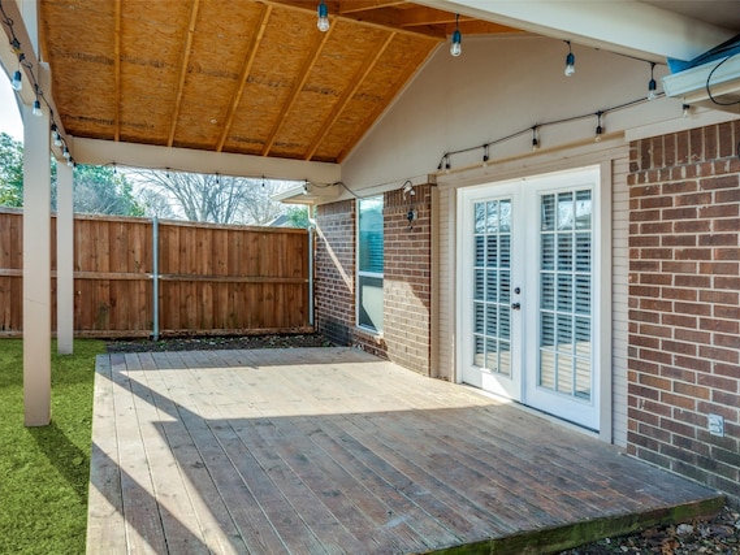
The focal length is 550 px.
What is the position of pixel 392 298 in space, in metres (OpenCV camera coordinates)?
(0.27, 0.25, 6.72)

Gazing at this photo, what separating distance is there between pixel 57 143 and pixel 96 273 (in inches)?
113

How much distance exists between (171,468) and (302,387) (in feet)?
7.21

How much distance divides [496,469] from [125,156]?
20.1 ft

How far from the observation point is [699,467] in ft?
10.5

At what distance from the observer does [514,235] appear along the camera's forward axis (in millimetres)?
4869

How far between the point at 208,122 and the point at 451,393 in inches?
176

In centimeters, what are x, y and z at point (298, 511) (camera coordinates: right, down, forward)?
(-36, 117, 276)

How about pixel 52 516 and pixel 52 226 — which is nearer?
pixel 52 516

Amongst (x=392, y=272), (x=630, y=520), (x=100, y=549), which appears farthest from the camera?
(x=392, y=272)

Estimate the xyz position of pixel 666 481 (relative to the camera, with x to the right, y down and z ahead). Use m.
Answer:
(1.73, 1.19, 3.24)

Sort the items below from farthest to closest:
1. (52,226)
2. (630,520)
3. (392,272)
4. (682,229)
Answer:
1. (52,226)
2. (392,272)
3. (682,229)
4. (630,520)

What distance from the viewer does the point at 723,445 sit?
10.1ft

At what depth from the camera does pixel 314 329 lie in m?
9.32

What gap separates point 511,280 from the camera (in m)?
4.92

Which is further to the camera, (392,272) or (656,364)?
(392,272)

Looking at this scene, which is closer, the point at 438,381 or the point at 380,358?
the point at 438,381

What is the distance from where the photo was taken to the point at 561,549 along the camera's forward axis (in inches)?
104

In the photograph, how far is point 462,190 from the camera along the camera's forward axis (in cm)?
561

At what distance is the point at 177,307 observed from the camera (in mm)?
8516

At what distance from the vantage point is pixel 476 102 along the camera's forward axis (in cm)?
524

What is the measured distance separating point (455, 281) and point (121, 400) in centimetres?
332

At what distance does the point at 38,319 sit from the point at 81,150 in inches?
143
